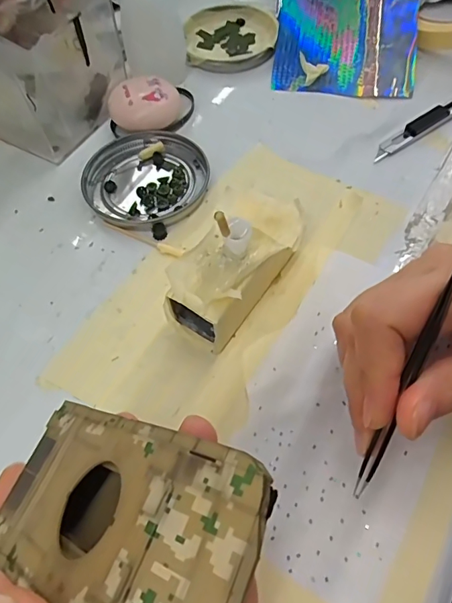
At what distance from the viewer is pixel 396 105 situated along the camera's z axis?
1.062ft

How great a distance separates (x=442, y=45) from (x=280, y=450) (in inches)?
12.85

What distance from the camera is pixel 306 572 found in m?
0.180

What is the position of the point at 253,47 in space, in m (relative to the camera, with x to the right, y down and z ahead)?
(0.023, -0.207, 0.370)

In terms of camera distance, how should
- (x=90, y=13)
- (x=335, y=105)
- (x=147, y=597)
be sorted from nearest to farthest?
(x=147, y=597) < (x=90, y=13) < (x=335, y=105)

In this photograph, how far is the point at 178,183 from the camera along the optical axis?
29.2 cm

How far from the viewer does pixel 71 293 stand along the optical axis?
0.253 metres

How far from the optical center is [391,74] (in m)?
0.327

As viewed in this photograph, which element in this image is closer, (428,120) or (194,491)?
(194,491)

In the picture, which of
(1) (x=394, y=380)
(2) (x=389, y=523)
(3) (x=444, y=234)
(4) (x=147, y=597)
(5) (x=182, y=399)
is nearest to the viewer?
(4) (x=147, y=597)

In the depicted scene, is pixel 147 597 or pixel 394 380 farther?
pixel 394 380

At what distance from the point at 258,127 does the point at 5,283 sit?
7.80 inches

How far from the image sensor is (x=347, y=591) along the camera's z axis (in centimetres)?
17.6

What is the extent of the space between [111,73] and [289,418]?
26.6 cm

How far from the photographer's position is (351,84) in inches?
13.12

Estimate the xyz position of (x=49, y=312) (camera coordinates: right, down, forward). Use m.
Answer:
(-0.097, 0.006, 0.248)

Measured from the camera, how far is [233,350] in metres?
0.231

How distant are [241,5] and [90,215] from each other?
24.6cm

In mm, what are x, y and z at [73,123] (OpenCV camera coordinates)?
(-106, -123, 314)

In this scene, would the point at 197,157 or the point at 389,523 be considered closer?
the point at 389,523

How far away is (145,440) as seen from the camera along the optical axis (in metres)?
0.120

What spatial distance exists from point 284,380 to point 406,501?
73 millimetres

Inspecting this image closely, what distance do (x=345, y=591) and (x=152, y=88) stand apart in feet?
0.997
